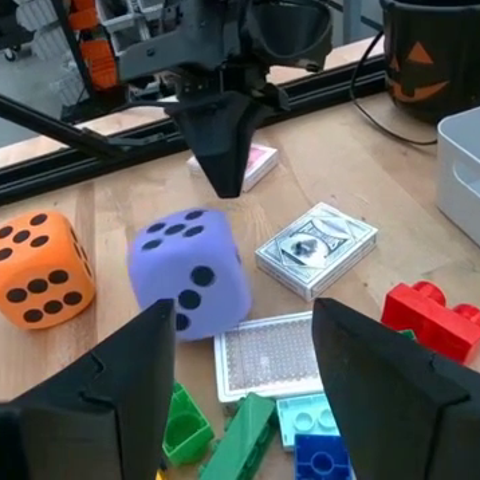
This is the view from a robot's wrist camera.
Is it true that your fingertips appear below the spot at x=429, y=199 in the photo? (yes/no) Yes.
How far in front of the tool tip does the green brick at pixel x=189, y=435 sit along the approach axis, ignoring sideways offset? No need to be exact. Roughly 12 centimeters.
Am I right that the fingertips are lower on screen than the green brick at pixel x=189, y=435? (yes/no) No.
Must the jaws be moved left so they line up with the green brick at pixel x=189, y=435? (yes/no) Yes.
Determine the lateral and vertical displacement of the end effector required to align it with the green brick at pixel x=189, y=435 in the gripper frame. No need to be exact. 2 centimeters to the left and 16 centimeters down.
